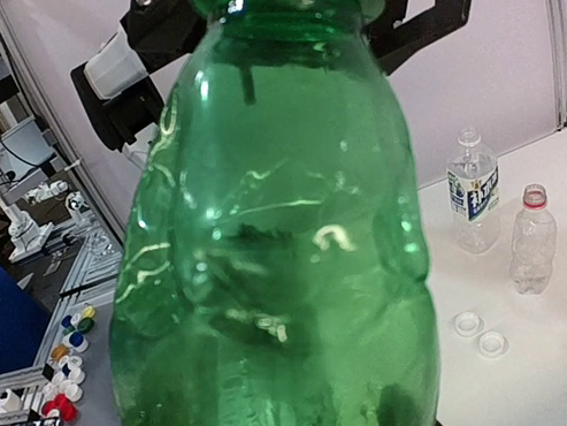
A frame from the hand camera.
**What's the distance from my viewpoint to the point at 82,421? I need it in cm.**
53.5 centimetres.

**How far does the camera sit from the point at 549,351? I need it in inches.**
Approximately 14.8 inches.

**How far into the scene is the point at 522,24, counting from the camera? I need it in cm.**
Somewhere near 64.0 centimetres.

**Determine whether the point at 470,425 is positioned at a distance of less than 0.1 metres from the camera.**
no

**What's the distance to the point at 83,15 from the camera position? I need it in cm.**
Estimated at 55.1 centimetres.

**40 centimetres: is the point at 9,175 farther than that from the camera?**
yes

